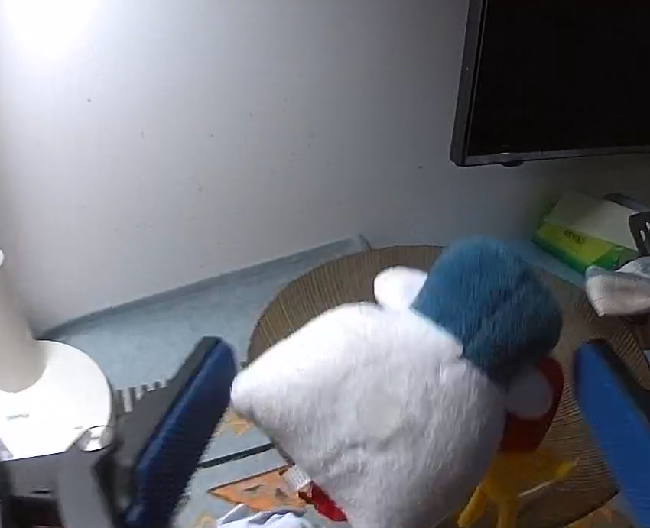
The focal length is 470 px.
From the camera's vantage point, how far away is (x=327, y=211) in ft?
1.45

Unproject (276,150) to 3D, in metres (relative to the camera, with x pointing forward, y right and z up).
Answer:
(0.390, -0.042, 0.095)

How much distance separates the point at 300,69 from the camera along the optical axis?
361 mm

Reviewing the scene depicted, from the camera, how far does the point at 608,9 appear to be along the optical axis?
316 mm

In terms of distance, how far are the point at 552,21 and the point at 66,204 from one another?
41.4 centimetres

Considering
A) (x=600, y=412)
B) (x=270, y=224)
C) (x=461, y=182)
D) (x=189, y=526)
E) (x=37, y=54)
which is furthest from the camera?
(x=461, y=182)

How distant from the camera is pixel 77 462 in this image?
0.07 metres

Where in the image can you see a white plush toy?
(375, 407)

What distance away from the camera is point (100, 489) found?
0.224 ft

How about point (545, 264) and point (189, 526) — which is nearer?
point (189, 526)

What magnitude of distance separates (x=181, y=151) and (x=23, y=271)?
6.84 inches

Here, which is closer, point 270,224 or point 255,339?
point 255,339

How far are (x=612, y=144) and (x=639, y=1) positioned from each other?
155 mm

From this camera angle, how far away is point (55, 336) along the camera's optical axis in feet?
1.22

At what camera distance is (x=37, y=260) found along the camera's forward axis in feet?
1.12

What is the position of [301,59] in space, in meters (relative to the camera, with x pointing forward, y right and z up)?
(0.358, -0.023, 0.165)

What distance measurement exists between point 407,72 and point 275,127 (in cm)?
13.3

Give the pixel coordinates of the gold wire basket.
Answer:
(314, 308)

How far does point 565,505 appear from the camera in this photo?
0.20 metres
